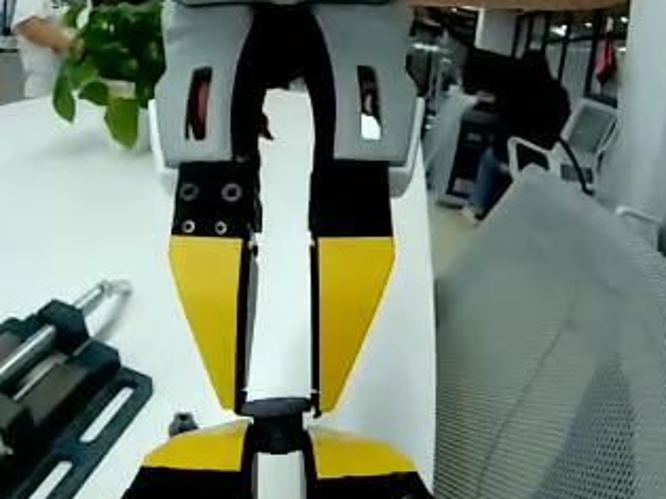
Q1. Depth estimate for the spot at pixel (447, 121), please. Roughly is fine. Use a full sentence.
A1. The depth of the spot at pixel (447, 121) is 115 inches.

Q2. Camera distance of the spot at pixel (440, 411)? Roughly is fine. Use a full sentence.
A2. The camera's distance to the spot at pixel (440, 411) comes out to 13 inches.

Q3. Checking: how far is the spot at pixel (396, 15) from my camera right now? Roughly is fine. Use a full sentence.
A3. The distance between the lens and the spot at pixel (396, 15) is 5 inches.

